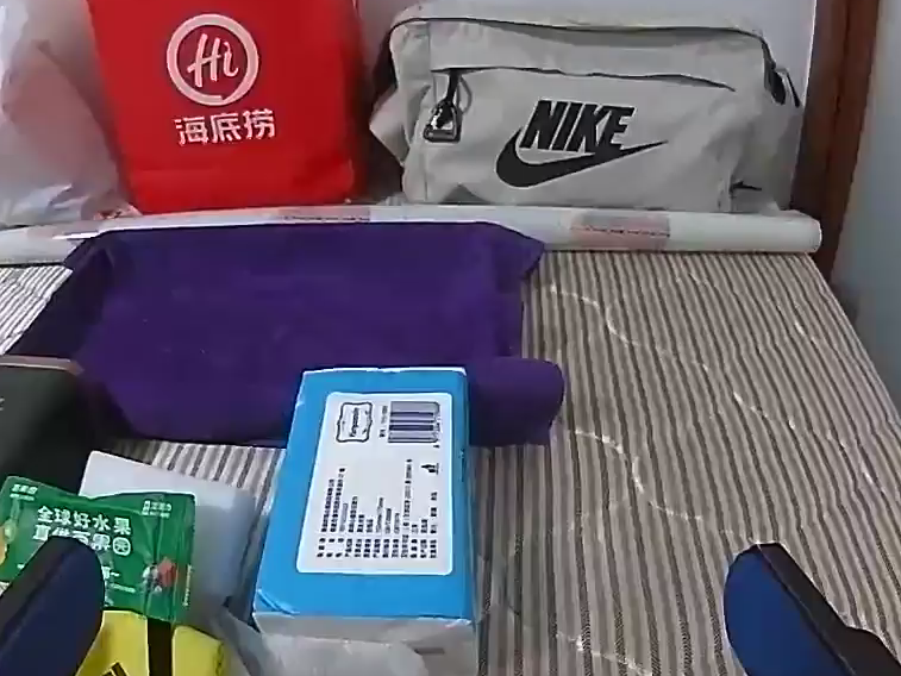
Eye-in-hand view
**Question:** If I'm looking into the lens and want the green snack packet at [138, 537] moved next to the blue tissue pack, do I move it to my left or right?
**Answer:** Left.

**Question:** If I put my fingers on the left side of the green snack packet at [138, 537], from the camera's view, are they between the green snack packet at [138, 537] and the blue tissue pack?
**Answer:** No.

